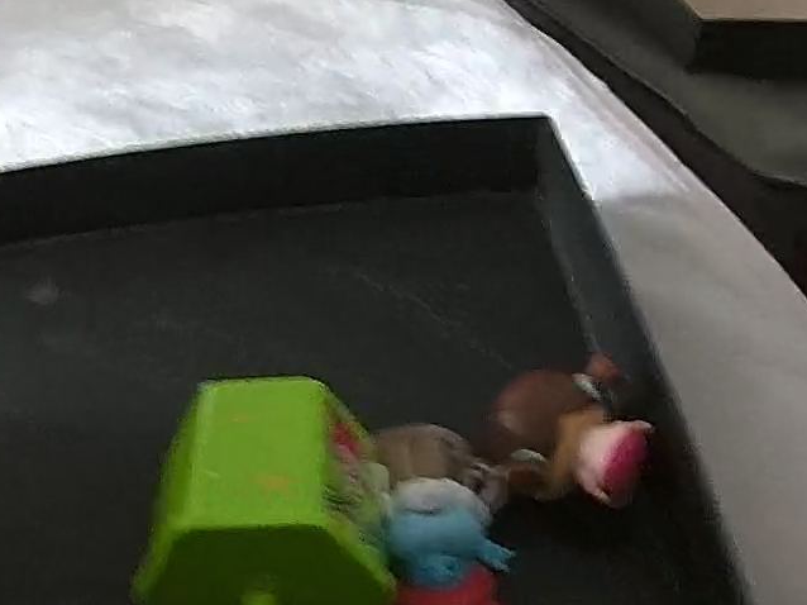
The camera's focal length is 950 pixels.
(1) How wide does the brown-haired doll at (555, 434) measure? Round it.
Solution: about 4 centimetres
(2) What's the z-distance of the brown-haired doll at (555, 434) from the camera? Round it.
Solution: about 21 centimetres
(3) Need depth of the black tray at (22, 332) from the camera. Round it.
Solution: about 28 centimetres
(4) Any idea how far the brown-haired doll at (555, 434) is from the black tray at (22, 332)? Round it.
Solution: about 17 centimetres
